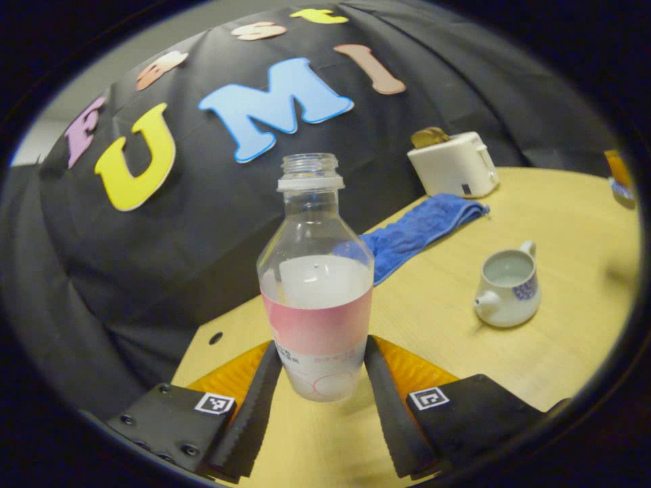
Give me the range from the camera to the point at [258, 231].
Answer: 56.5 cm.
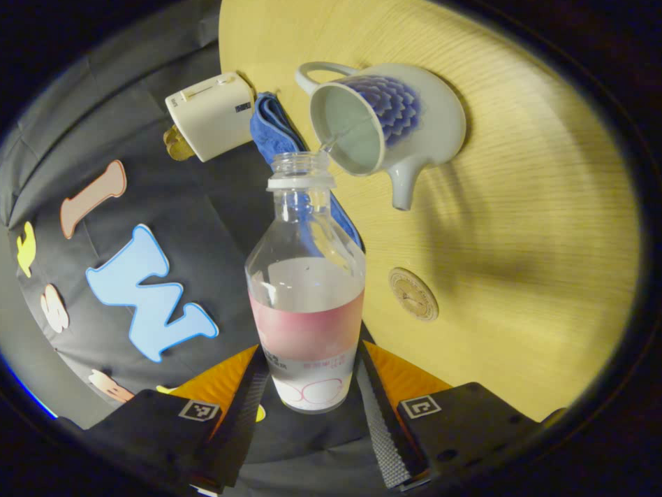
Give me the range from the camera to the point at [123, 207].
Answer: 40.7 cm.
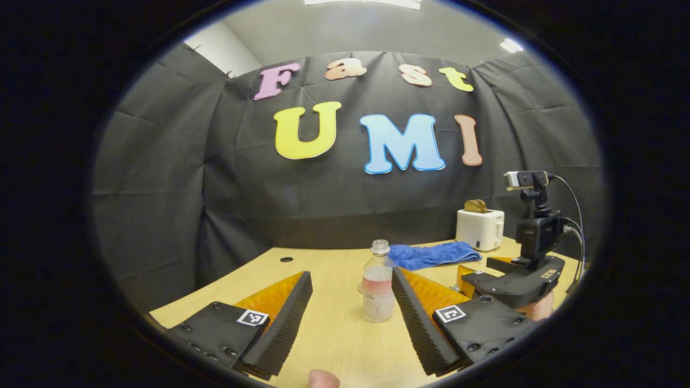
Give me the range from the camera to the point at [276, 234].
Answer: 78.9 cm.
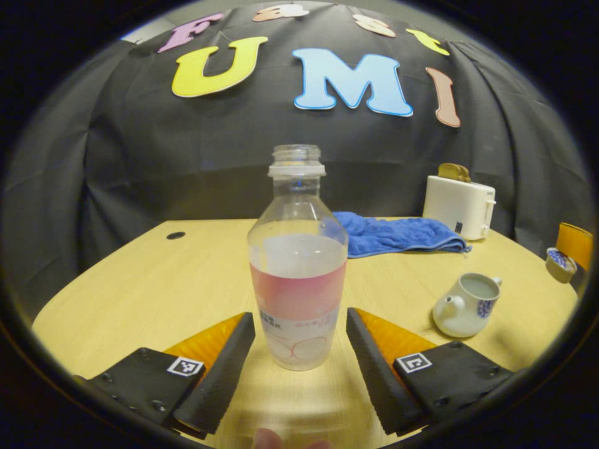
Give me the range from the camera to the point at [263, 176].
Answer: 56.4 cm.
